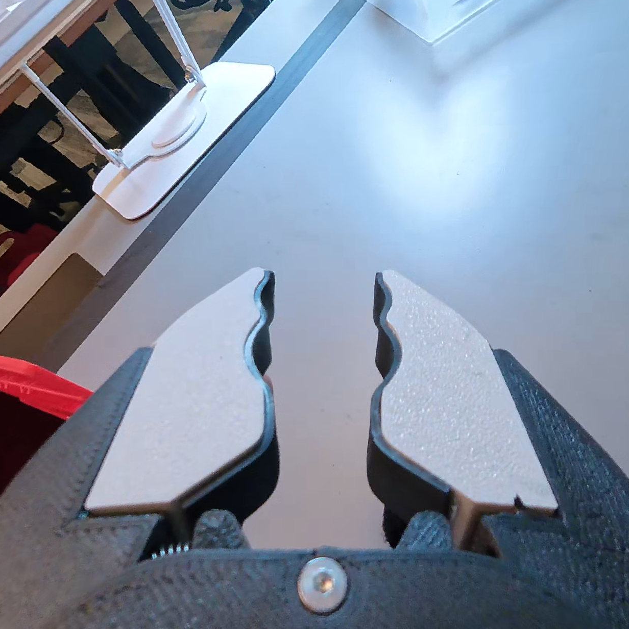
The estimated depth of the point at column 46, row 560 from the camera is 0.057 metres.
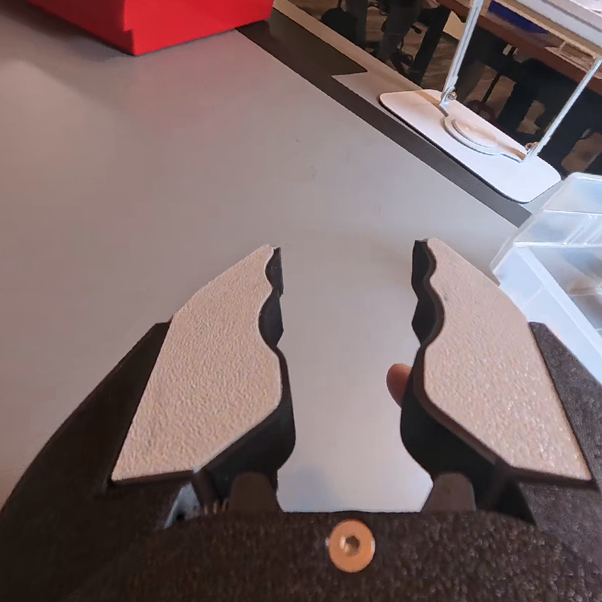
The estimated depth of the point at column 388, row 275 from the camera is 0.264 metres.
